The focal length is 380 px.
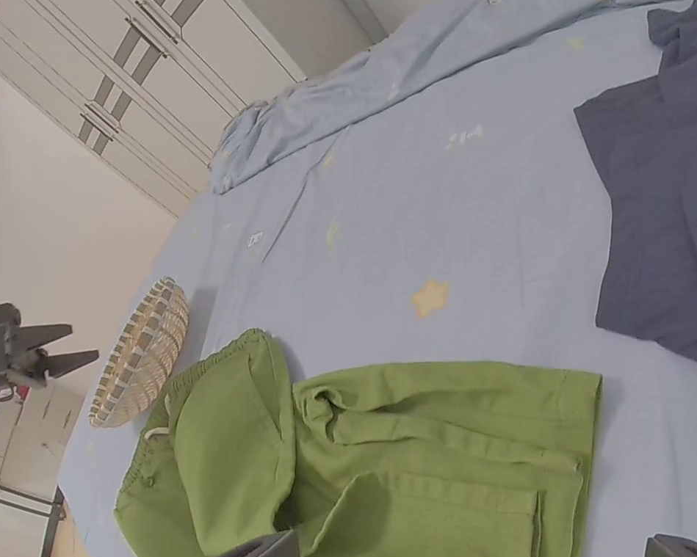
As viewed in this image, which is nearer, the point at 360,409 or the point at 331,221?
the point at 360,409

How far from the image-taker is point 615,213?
0.775 feet

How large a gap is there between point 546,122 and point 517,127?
0.110 feet

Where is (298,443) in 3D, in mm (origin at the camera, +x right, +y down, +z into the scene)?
(-46, 132, 300)

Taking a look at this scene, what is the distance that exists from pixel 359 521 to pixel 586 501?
0.142 meters

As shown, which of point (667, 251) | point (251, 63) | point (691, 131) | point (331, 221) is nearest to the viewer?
point (667, 251)

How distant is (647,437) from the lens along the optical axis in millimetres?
141

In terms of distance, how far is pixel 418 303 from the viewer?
0.320m

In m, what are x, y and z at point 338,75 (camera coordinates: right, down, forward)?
(-0.040, -0.434, 0.814)

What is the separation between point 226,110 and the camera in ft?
5.353

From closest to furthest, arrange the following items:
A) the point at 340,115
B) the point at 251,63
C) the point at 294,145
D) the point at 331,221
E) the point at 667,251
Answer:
1. the point at 667,251
2. the point at 331,221
3. the point at 340,115
4. the point at 294,145
5. the point at 251,63

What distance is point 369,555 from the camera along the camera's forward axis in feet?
0.630

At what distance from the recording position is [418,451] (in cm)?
22.7

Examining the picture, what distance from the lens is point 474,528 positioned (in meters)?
0.171

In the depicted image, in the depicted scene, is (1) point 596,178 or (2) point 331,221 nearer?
(1) point 596,178

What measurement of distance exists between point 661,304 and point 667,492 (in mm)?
107

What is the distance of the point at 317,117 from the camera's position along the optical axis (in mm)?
832

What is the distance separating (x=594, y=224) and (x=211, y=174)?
4.028 feet

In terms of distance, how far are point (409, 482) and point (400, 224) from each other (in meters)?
0.271

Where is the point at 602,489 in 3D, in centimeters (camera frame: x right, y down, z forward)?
(12.3, 10.4, 14.1)

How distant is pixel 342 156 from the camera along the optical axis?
2.169 feet

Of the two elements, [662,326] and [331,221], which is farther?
[331,221]

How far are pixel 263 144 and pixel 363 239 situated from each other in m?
0.691
